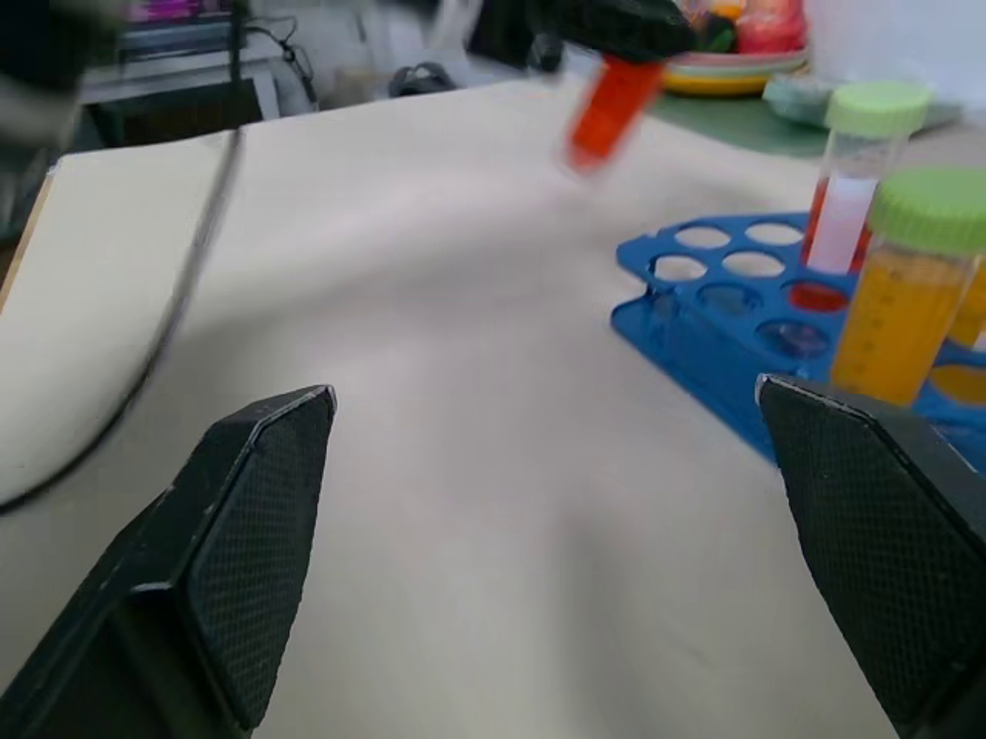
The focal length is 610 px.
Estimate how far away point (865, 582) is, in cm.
7.2
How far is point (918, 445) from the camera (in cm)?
6.8
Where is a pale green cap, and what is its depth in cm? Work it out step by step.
Position in the image: (865, 108)
Opposite edges: (828, 110), (926, 110)
Apparent size = 926 - 828 = 98 px
Real size: about 3.8 cm
Depth = focal length * real size / apparent size = 610 * 3.8 / 98 = 23.7 cm
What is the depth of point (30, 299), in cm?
39.2
